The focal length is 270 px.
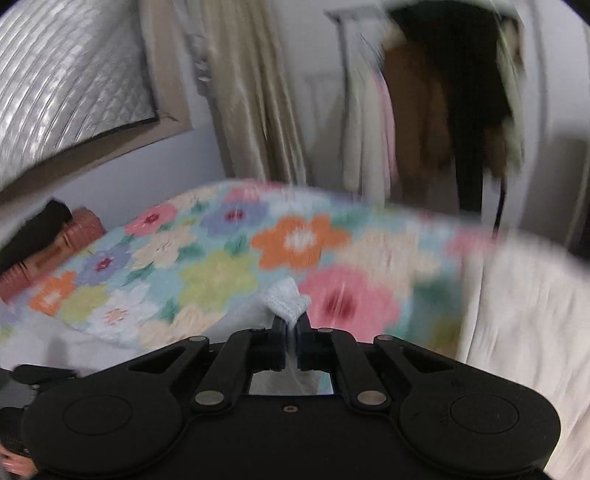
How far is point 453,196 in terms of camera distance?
2.240 ft

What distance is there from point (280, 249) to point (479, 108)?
0.601 metres

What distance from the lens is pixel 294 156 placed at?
46.63 inches

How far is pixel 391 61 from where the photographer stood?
56.2 cm

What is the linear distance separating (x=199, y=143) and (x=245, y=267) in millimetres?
980

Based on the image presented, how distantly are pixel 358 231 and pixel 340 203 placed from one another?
13.2 centimetres

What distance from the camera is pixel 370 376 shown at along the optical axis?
67mm

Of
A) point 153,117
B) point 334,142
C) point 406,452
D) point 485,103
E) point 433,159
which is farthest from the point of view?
point 334,142

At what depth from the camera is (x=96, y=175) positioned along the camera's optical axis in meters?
0.857

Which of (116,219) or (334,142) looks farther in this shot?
(334,142)

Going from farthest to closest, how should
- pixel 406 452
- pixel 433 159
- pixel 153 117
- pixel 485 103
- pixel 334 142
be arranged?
pixel 334 142, pixel 153 117, pixel 433 159, pixel 485 103, pixel 406 452

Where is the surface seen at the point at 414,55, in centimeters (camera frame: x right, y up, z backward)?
(32.8, 53.5, -52.3)

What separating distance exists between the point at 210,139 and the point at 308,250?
1024mm

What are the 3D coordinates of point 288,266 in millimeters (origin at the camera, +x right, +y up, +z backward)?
(-1, -9, -442)

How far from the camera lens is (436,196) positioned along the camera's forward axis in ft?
2.350

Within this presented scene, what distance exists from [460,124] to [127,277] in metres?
0.856

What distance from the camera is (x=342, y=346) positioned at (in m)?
0.086

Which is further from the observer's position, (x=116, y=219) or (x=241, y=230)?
(x=116, y=219)

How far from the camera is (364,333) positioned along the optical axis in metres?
0.311

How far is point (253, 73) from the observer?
3.057ft

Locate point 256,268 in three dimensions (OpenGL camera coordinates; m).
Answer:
(-0.054, -0.014, -0.448)

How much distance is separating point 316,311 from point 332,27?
116.5 centimetres
